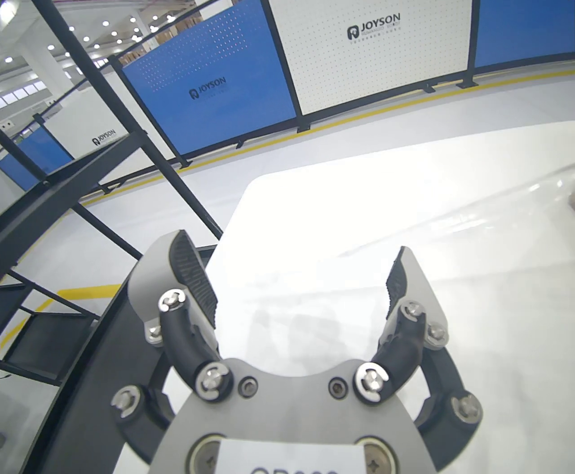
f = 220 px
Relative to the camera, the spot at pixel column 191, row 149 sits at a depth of 2303 mm.
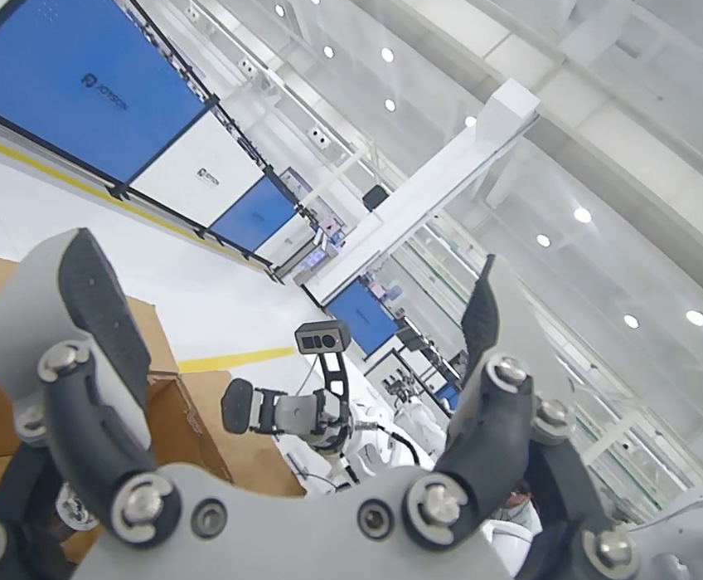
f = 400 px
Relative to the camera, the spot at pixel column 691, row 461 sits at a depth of 9815 mm.
